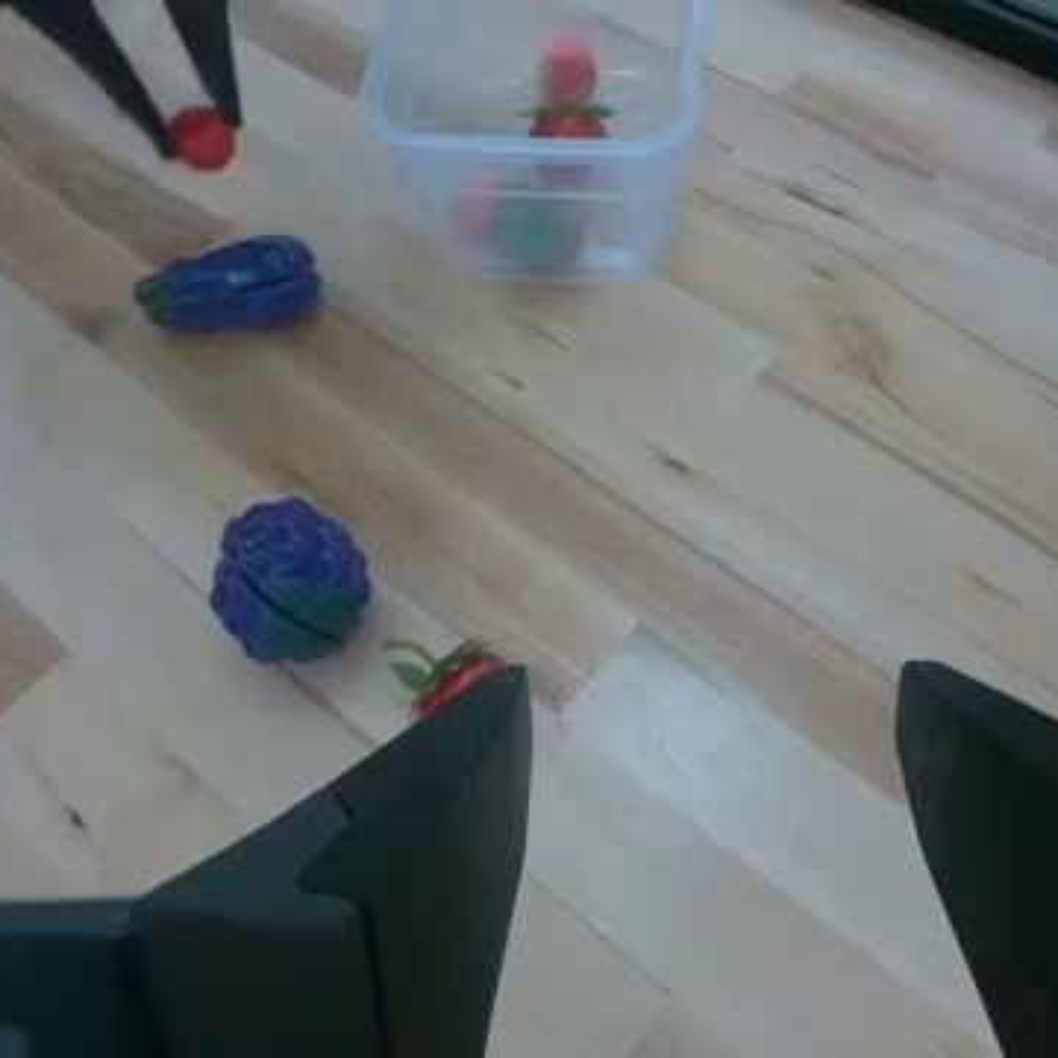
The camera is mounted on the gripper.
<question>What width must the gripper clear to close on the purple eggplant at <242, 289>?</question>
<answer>3.2 cm.</answer>
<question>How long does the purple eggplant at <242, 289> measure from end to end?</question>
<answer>7.0 cm.</answer>
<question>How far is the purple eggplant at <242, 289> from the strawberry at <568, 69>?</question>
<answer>19.5 cm.</answer>
